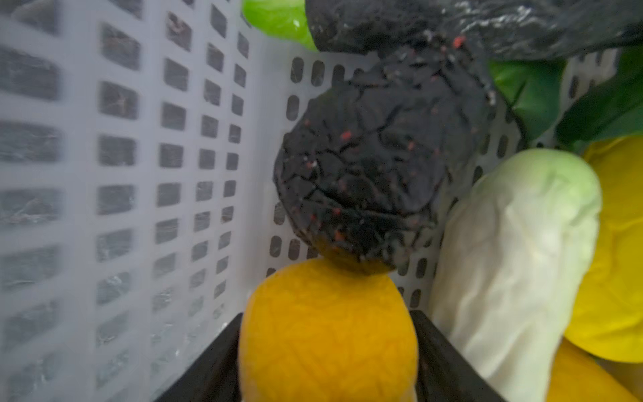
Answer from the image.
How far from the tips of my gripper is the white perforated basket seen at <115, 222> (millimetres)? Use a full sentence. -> Right now, the white perforated basket seen at <115, 222> is 80 mm from the gripper tips.
